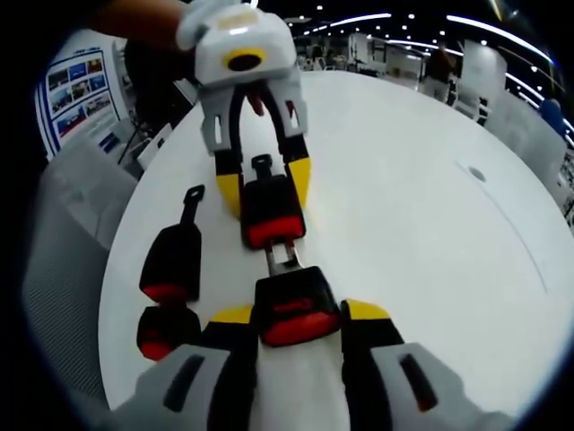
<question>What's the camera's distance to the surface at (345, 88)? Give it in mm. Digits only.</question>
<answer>601</answer>
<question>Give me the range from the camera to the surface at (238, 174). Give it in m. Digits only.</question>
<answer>0.159</answer>
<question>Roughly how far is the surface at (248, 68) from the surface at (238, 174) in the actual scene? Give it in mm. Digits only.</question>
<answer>91</answer>
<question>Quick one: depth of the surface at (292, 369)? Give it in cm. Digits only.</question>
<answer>9.7</answer>
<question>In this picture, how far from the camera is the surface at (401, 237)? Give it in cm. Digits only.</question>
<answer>15.4</answer>
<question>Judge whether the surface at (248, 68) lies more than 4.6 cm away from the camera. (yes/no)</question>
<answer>yes</answer>
